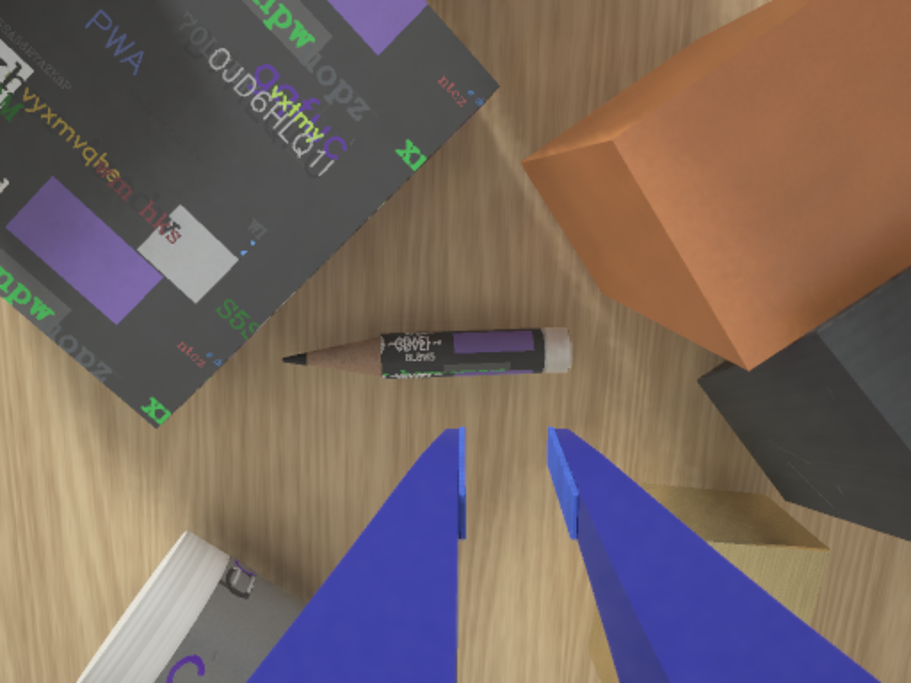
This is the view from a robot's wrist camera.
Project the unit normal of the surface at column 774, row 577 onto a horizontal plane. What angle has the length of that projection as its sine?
0°.
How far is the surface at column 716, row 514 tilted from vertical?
0°.
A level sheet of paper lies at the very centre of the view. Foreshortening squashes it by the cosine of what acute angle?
13°.
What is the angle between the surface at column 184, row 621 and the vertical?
43°.
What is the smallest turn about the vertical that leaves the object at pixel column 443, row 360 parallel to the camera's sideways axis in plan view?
1°.
